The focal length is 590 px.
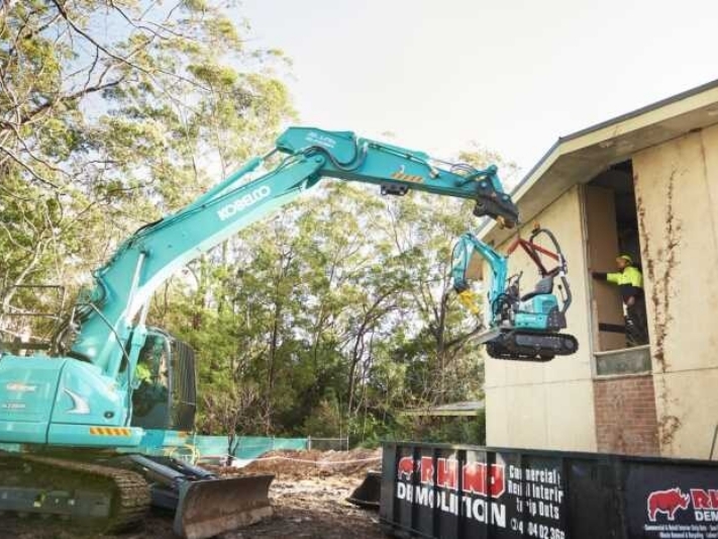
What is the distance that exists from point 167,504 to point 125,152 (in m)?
10.2

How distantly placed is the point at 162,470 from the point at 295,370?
25.0m

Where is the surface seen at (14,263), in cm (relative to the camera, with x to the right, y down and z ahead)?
(-985, -17, 1686)

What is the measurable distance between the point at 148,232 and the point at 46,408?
8.16ft

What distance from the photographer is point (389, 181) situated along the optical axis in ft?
27.3

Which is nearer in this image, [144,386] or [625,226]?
[144,386]

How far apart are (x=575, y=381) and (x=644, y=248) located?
7.77ft

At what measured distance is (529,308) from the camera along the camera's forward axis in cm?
699

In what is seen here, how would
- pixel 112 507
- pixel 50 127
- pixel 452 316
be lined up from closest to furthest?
pixel 112 507, pixel 50 127, pixel 452 316

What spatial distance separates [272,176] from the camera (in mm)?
8176

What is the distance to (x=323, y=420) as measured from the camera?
28940 mm

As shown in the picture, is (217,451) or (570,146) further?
(217,451)

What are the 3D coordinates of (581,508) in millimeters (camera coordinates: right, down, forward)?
(1770, 1899, 4655)

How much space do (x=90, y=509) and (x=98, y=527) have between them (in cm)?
23

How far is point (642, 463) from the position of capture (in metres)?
4.38

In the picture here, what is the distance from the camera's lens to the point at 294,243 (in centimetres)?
3269

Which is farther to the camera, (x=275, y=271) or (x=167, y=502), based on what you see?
(x=275, y=271)

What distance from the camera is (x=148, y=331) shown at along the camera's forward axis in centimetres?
851

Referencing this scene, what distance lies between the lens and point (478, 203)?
26.6 ft

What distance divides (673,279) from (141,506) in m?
7.16

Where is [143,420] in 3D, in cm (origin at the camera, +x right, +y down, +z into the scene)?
(-317, 222, 867)

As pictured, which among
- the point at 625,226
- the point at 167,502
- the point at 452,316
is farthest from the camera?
the point at 452,316

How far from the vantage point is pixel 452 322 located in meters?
32.6
